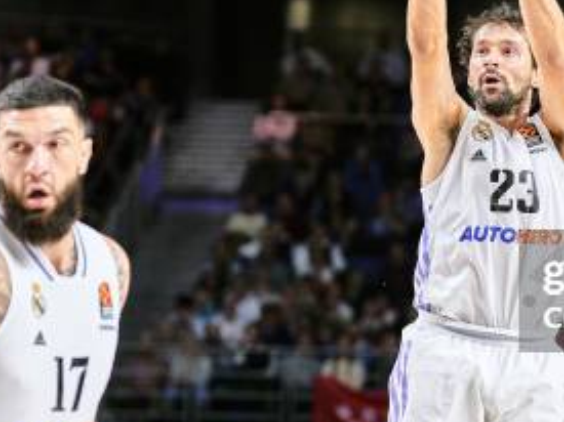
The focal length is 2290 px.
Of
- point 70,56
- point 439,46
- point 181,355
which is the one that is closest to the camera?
point 439,46

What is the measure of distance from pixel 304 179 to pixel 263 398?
495cm

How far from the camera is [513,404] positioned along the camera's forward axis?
9.90 m

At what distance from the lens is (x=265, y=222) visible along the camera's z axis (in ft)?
88.3

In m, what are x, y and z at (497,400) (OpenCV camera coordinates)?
(0.93, 0.82, 9.89)

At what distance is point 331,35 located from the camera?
3317cm

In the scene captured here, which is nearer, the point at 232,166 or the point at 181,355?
the point at 181,355

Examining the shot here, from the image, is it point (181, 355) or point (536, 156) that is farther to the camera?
point (181, 355)

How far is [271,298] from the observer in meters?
24.7

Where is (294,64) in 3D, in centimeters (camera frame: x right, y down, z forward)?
(17, -201, 3137)

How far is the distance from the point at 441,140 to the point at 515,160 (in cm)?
34

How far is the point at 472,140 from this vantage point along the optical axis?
10074mm

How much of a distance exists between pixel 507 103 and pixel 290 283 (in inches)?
592

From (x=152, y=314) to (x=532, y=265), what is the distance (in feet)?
58.6

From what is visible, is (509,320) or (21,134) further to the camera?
(509,320)

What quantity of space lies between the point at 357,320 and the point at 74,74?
22.1 feet

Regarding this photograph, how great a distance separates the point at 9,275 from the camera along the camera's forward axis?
23.5ft

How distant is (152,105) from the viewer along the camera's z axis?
31239mm

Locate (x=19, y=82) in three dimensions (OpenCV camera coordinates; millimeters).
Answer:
(-833, -408, 7321)

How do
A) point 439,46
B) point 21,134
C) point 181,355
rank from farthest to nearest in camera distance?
point 181,355 > point 439,46 > point 21,134

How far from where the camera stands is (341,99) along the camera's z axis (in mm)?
29677

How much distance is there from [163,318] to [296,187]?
2215 mm

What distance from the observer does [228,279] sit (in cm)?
2563
